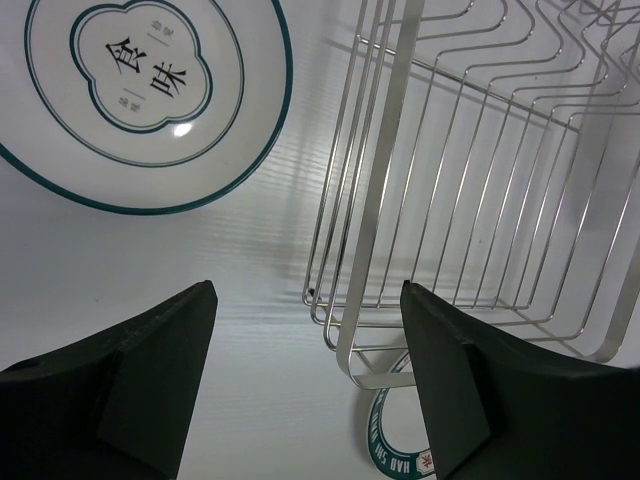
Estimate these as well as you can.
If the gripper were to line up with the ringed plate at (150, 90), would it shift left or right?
Left.

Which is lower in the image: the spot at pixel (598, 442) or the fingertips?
The spot at pixel (598, 442).

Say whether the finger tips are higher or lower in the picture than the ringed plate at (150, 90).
Lower.

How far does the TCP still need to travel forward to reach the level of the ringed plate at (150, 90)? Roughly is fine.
Approximately 14 cm.

